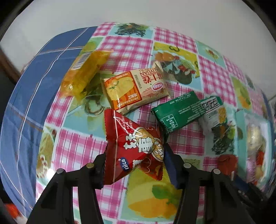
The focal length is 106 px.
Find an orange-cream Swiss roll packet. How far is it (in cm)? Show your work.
Pixel: (135, 89)
Endpoints: (130, 70), (142, 105)
Apparent size = sqrt((142 - 130)^2 + (105 - 70)^2) = 37 px
Actual size: about 5.2 cm
Depth = focal length * actual size / apparent size = 106 * 5.2 / 37 = 14.9 cm
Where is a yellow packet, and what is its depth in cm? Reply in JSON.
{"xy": [85, 72], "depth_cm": 13.5}
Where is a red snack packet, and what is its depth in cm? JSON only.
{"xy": [135, 147], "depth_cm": 9.3}
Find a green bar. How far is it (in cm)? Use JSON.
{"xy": [179, 112], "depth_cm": 13.5}
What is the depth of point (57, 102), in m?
0.159
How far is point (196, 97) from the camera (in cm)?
13.8
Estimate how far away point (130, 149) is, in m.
0.092
